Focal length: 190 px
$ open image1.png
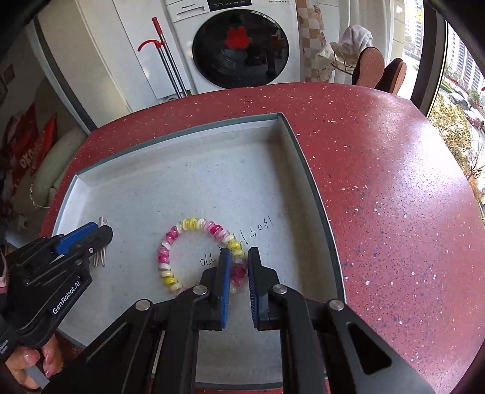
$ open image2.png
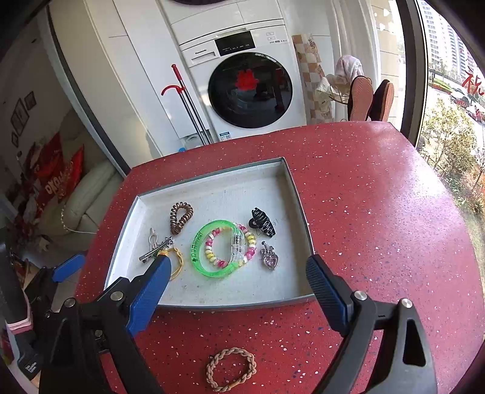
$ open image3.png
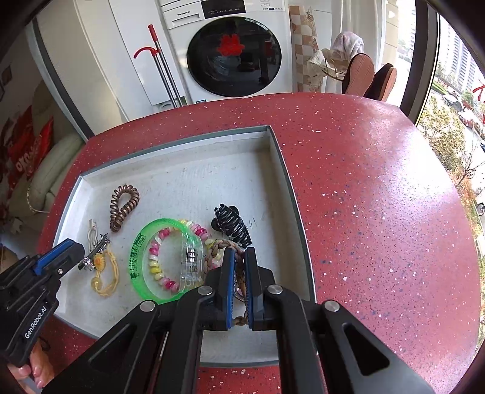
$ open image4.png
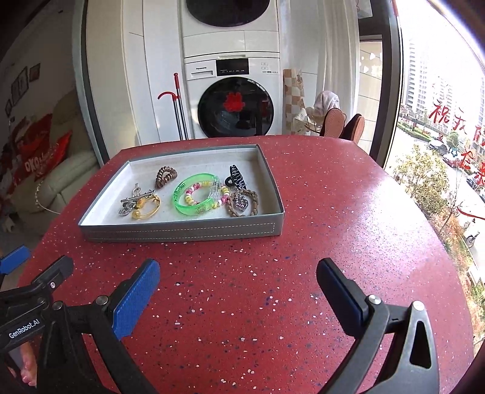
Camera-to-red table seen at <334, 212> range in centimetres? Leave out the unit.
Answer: 24.8
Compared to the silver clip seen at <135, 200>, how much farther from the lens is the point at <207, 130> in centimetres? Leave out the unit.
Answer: 90.3
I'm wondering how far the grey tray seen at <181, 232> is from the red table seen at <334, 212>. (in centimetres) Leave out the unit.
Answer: 21.0
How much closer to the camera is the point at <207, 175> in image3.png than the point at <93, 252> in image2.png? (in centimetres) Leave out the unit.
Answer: 12.9
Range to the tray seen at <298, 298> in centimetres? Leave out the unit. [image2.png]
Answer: 14.9
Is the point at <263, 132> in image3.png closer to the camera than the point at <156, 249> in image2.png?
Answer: Yes
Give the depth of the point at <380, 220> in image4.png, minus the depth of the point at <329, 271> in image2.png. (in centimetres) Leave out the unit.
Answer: 14.1
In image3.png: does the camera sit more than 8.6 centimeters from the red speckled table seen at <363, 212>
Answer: Yes
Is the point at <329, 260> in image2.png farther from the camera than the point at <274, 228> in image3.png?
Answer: Yes
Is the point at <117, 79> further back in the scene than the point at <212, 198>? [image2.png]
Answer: Yes
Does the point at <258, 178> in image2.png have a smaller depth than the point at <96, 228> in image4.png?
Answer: No
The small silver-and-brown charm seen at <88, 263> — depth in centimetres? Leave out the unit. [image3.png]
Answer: 15.7
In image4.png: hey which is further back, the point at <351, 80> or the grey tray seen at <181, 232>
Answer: point at <351, 80>
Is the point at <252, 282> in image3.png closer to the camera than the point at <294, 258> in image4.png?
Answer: Yes
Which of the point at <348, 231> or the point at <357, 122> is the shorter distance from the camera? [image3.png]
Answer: point at <348, 231>
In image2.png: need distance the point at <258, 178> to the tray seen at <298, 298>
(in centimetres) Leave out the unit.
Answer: 20.8
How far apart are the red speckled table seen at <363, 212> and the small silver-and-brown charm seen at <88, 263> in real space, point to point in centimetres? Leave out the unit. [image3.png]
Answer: 30.4
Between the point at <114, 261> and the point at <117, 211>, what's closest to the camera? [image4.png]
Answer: point at <114, 261>
